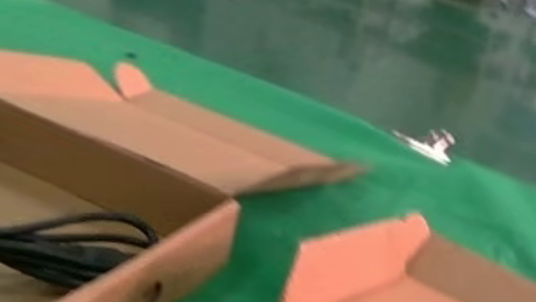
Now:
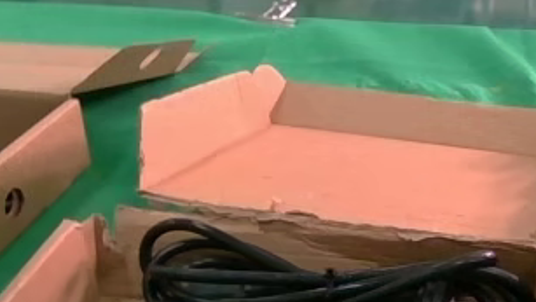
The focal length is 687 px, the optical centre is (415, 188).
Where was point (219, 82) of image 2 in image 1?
[373, 229]
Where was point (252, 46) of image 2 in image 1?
[402, 173]
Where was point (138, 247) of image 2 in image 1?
out of view
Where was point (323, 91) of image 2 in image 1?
[466, 258]
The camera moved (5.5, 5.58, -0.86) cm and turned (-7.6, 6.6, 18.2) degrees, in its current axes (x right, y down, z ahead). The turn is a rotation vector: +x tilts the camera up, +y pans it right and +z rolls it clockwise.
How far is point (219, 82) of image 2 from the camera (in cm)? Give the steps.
Match in image 1: (373, 229)
Lens distortion: small
Corrected for the turn = (373, 229) rotated by (7.6, -6.6, -18.2) degrees = (295, 163)
Shift in y = 163 − 82 = 81 px
Pixels from centre = 163 − 188 = -25 px
Depth = (focal length × move down − pixels from centre × move ahead) ÷ shift = (687 × 5.58 − (-25) × (-0.86)) ÷ 81 = (3833.46 − 21.5) ÷ 81 = 3811.96 ÷ 81 = 47.1 cm
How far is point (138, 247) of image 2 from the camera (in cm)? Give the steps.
Match in image 1: out of view, so can't triangulate
Depth ≈ 36.4 cm
